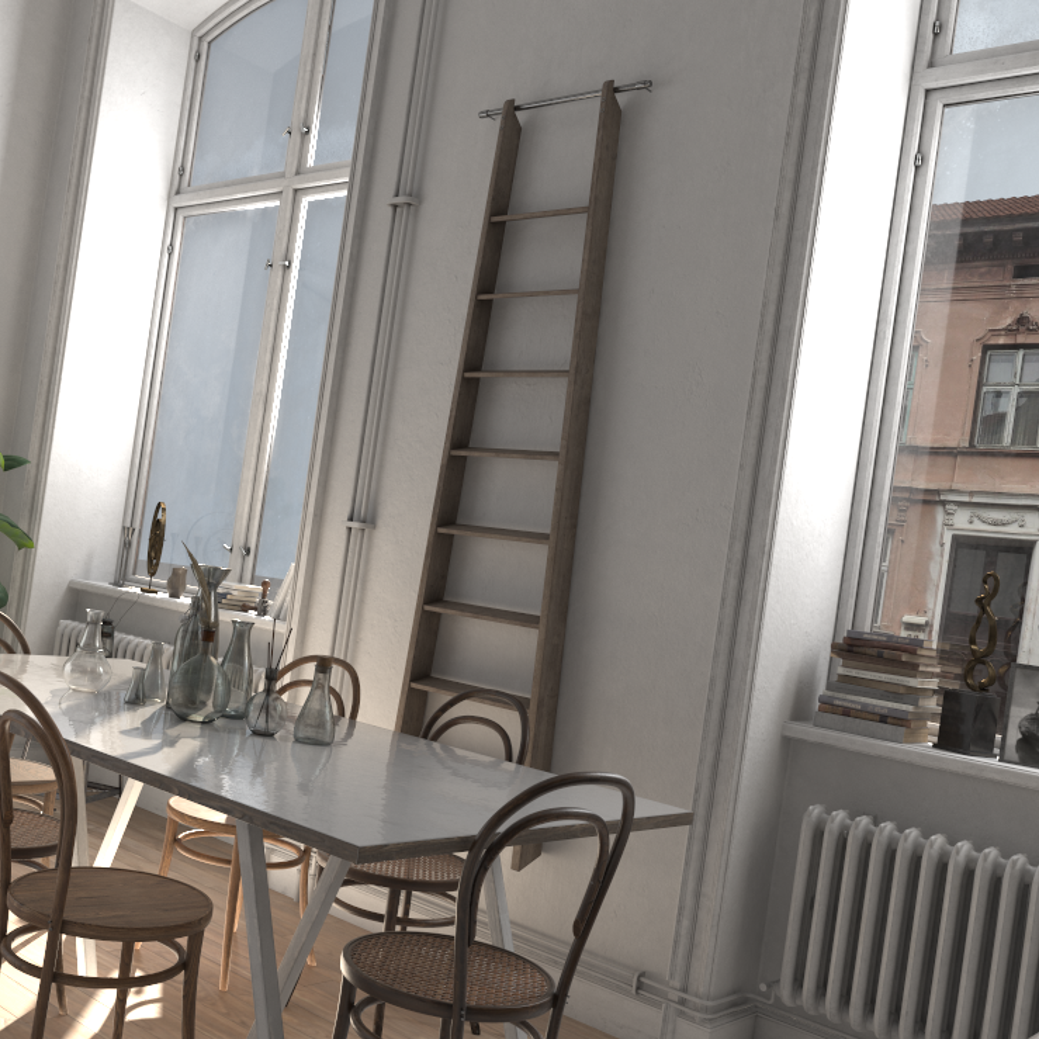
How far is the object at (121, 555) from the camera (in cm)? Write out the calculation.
Edges: (128, 526), (116, 586)
Real size ≈ 29.6 cm
Apparent size = √((128 − 116)² + (586 − 526)²) = 61 px
Focal length ≈ 1250 px
Distance = focal length × real size ÷ apparent size = 1250 × 29.6 ÷ 61 = 606.6 cm
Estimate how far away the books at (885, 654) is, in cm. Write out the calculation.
Edges: (832, 650), (937, 658)
Real size ≈ 29.5 cm
Apparent size = √((937 − 832)² + (658 − 650)²) = 105 px
Distance = focal length × real size ÷ apparent size = 1250 × 29.5 ÷ 105 = 351.2 cm
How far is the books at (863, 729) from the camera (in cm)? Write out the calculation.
Edges: (813, 719), (926, 737)
Real size ≈ 32.1 cm
Apparent size = √((926 − 813)² + (737 − 719)²) = 114 px
Distance = focal length × real size ÷ apparent size = 1250 × 32.1 ÷ 114 = 352.0 cm
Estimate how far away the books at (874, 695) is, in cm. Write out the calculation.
Edges: (822, 692), (936, 703)
Real size ≈ 32.0 cm
Apparent size = √((936 − 822)² + (703 − 692)²) = 115 px
Distance = focal length × real size ÷ apparent size = 1250 × 32.0 ÷ 115 = 347.8 cm
